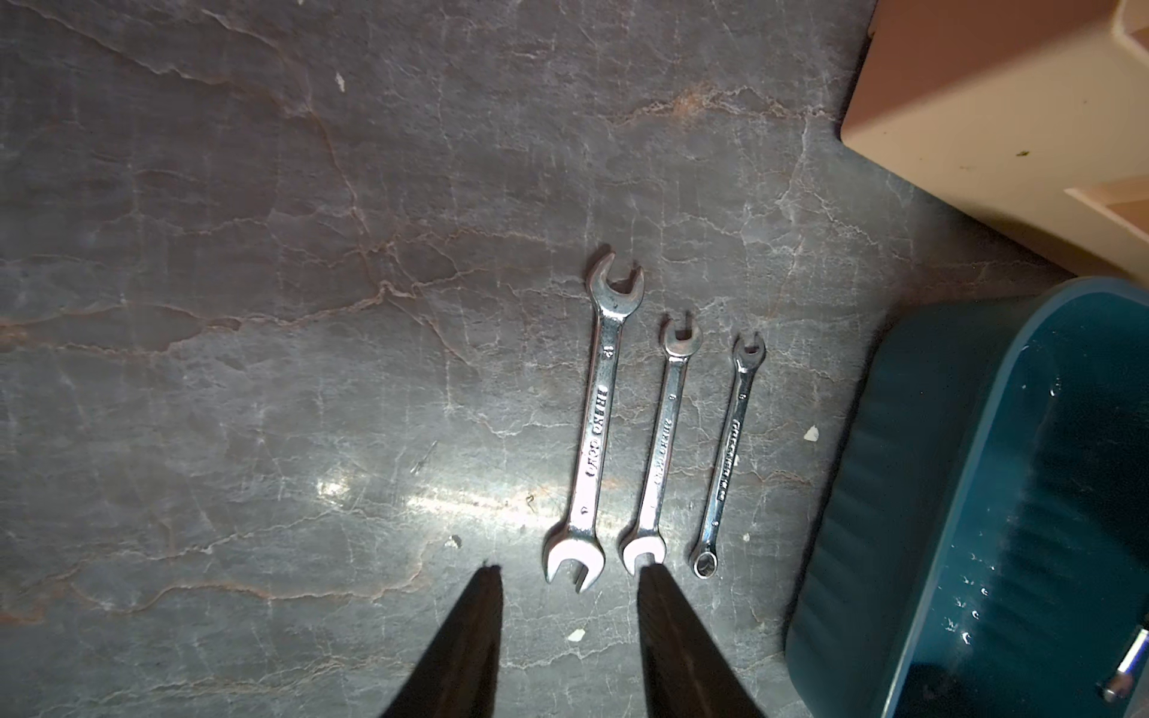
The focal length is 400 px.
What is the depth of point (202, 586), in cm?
16.5
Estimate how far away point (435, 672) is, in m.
0.06
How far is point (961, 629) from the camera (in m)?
0.26
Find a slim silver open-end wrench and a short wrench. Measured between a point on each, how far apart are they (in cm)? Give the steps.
Slim silver open-end wrench: at (572, 542), depth ~ 19.5 cm
Short wrench: at (644, 539), depth ~ 20.1 cm
Offset across the image ~ 3.6 cm
Depth offset = 20.1 - 19.5 = 0.6 cm
Straight-line distance = sqrt(offset across the image**2 + depth offset**2) = sqrt(3.6**2 + 0.6**2) = 3.6 cm
